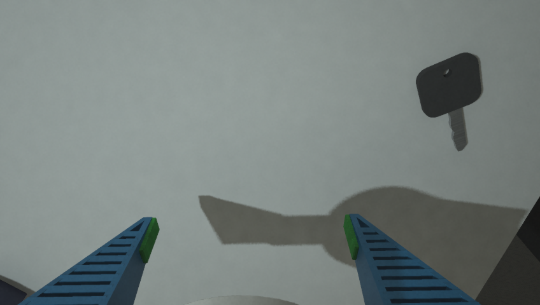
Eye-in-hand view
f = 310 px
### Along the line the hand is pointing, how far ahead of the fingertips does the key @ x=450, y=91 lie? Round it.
approximately 1 inch

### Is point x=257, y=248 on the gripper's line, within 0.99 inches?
no

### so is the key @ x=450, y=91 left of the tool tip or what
no

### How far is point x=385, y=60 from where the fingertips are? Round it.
approximately 4 inches

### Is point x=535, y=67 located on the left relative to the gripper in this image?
no

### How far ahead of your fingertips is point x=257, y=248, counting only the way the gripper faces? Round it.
approximately 1 inch

